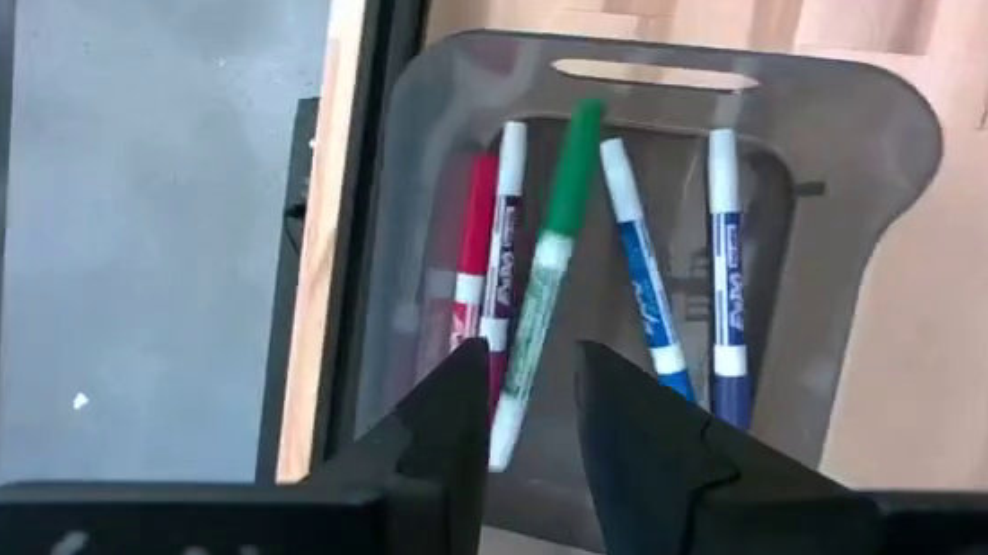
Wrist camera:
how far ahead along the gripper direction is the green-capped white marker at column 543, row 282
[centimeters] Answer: Looks like 11.0 centimeters.
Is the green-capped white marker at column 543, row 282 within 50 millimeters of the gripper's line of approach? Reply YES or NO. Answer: YES
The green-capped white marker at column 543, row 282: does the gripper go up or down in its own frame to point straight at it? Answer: It's down.
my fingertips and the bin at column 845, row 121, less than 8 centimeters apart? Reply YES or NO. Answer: NO
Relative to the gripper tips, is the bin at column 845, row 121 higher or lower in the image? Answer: The bin at column 845, row 121 is higher in the image.
